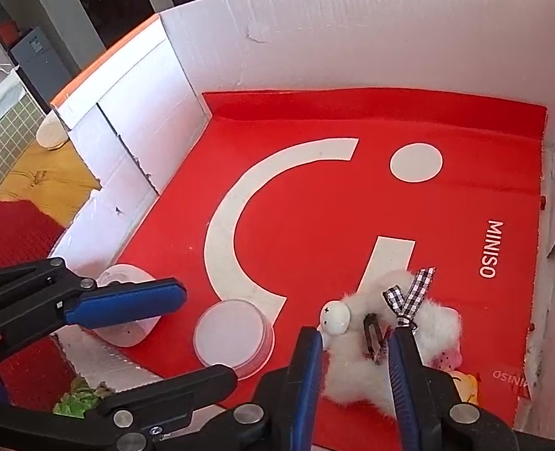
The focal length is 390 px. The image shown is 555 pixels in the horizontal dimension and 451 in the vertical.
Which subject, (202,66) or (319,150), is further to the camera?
(202,66)

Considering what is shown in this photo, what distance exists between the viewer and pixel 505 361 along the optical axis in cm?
13.3

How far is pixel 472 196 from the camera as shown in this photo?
0.625ft

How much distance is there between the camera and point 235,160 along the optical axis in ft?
0.913

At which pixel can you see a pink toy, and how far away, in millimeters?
[450, 360], 126 millimeters

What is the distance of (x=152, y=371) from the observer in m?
0.191

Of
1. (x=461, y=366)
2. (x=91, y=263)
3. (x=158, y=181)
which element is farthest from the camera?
(x=158, y=181)

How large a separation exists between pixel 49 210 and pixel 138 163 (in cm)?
17.8

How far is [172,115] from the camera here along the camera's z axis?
28.8 centimetres

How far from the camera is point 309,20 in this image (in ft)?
0.706

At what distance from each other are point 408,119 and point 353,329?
0.148 meters

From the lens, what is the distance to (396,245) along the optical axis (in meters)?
0.191

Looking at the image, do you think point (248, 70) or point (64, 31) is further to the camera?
point (64, 31)

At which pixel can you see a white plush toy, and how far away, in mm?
[437,327], 126 mm

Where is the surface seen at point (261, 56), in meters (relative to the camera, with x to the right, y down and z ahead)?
(-0.015, -0.117, 0.252)

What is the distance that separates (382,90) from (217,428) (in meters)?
0.216

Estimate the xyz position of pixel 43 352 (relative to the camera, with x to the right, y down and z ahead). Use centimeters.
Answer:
(-18.1, 9.1, 24.2)

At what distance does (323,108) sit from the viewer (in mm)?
259
